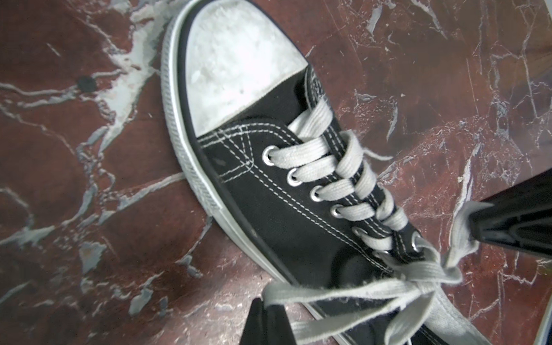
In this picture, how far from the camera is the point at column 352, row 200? 118 mm
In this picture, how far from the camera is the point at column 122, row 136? 114 mm
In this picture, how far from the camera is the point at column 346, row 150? 110 mm
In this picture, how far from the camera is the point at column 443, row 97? 235 mm
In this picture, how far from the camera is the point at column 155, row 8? 128 mm
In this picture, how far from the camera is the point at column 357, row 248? 137 mm
